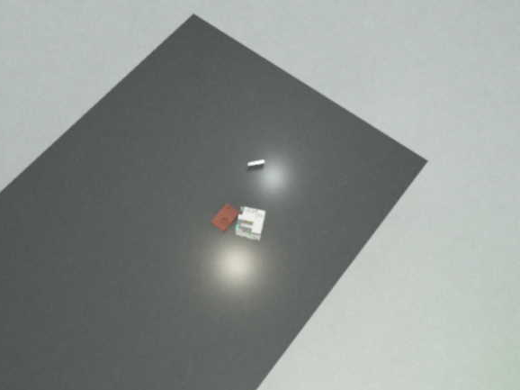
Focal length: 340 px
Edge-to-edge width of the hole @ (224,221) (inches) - 1.1 in
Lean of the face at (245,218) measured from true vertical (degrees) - 90°
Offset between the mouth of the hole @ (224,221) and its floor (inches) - 0.3 in
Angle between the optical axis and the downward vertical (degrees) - 22°
